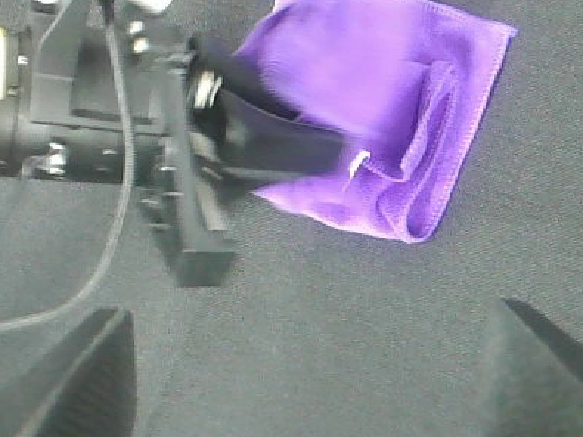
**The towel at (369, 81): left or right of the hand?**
Right.

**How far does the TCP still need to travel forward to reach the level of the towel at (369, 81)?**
About 29.2 cm.

